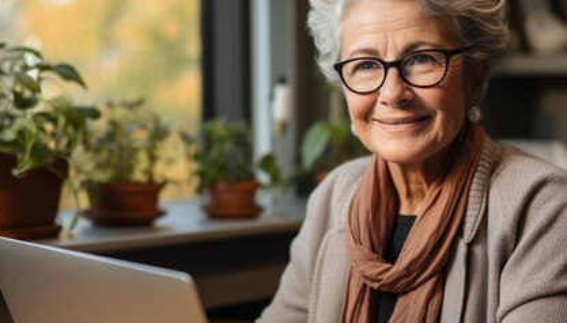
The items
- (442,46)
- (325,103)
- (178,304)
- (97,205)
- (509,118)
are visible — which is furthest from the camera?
(509,118)

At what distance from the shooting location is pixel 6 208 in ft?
5.96

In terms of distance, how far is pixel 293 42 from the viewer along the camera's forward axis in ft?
9.13

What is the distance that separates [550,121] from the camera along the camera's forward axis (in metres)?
3.57

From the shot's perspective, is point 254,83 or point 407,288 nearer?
point 407,288

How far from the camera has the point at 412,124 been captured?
1503 mm

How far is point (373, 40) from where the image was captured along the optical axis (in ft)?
4.94

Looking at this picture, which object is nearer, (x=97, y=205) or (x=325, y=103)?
(x=97, y=205)

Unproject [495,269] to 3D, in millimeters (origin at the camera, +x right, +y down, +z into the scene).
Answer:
(302, 154, 1448)

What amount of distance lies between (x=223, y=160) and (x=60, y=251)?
3.67 feet

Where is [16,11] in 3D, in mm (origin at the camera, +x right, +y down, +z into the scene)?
(-924, -521, 3546)

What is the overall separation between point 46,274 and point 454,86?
0.66 metres

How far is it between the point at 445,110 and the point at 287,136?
1.35m

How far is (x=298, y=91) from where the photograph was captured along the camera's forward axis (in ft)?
9.22

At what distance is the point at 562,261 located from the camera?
4.50ft

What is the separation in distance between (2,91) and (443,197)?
832 mm

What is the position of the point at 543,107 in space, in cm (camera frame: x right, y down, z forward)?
(92, -19, 358)

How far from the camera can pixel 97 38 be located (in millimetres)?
3926

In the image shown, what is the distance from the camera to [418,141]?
1500 millimetres

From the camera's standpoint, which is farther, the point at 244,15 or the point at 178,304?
the point at 244,15

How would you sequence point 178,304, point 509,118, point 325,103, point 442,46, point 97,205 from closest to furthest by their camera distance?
point 178,304 < point 442,46 < point 97,205 < point 325,103 < point 509,118

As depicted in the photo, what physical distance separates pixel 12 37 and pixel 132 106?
1516 millimetres

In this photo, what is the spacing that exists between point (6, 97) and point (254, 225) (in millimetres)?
612
